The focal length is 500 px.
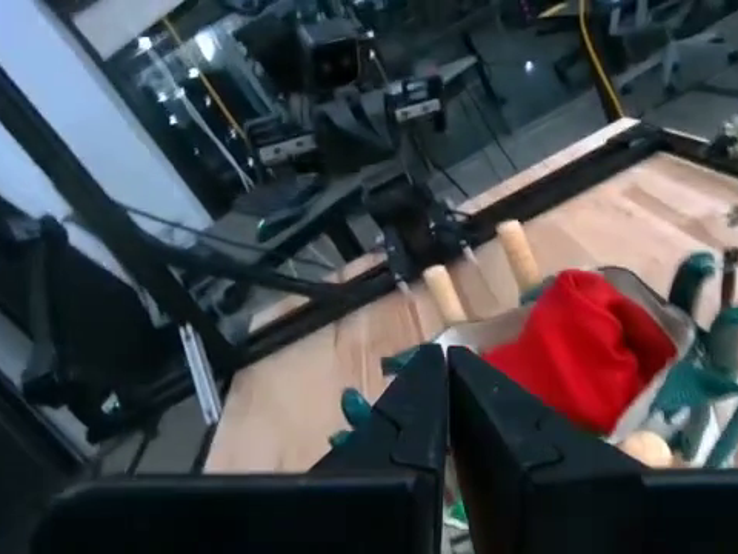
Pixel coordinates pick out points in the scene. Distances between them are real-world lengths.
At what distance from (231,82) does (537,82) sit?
7.650 feet

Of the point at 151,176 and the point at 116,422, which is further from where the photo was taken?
the point at 151,176

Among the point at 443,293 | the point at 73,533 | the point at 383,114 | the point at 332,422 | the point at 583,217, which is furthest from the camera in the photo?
the point at 583,217

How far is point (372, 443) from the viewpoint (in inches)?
2.48

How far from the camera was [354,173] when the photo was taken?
0.439 meters

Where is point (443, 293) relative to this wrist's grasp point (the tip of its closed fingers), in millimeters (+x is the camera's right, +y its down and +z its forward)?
(53, -3, 358)

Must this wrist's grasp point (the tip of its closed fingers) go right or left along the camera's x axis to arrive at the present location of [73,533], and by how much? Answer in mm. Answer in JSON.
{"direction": "left", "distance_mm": 39}

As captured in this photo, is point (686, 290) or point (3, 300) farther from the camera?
point (3, 300)

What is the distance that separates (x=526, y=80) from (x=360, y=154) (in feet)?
12.838

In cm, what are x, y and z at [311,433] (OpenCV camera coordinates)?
(-6.5, 18.0, 57.9)

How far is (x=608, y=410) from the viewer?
24.8cm

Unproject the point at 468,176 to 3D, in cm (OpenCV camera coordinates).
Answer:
(75.4, -75.9, 372.0)

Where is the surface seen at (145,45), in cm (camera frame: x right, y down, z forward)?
(-154.0, -160.1, 353.1)

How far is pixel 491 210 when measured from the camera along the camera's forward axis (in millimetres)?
787

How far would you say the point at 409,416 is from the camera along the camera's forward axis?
71 mm

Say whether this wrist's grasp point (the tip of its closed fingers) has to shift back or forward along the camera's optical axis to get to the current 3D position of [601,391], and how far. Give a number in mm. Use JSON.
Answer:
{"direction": "forward", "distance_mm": 146}

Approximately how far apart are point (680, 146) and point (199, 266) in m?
0.694

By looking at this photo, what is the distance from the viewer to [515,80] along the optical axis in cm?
384.3

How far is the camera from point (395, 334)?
0.656m

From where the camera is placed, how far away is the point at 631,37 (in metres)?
3.292

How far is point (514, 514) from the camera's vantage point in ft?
0.198

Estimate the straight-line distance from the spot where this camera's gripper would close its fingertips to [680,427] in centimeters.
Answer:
17.8

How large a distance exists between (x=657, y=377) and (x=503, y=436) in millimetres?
210

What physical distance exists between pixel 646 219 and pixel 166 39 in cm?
379.6

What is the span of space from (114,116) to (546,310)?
382.4 centimetres

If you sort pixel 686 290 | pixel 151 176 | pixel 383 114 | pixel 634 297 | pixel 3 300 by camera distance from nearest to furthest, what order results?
pixel 686 290 < pixel 634 297 < pixel 383 114 < pixel 3 300 < pixel 151 176
